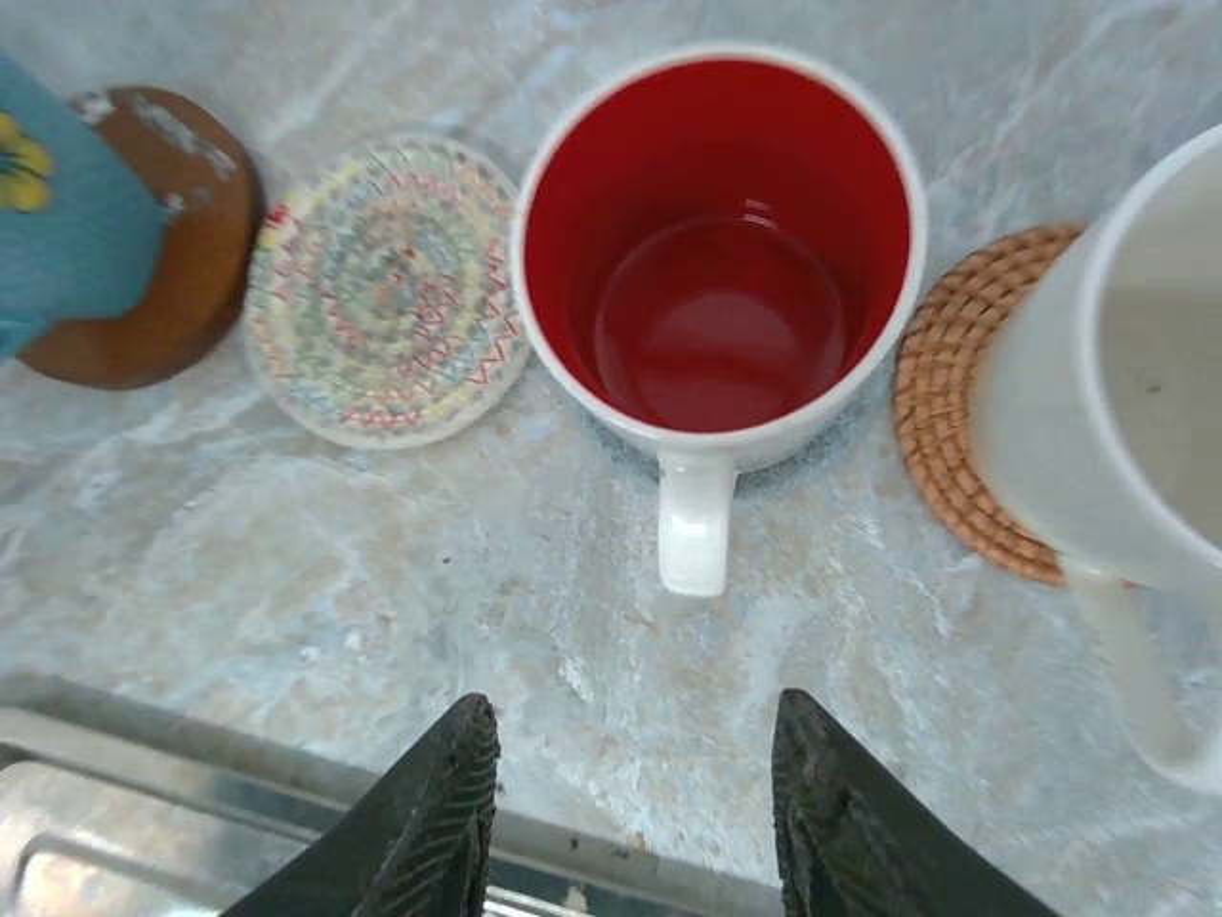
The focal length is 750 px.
### Camera-to-blue flowered cup at (83, 224) range? No need to be exact. Write numbers in words.
Twenty-two centimetres.

### Find the distance between the blue flowered cup at (83, 224) and the red-lined cup at (718, 224). No need to be exact. Write numbers in words.
Nineteen centimetres.

### How wide should I open the fingers to get around the red-lined cup at (718, 224)? No need to be exact. Write numbers in words.
Eight centimetres.

### How far does the round woven coaster at (384, 339) lie from the point of view of this shot? No need to be exact. Write numbers in words.
Twenty-five centimetres.

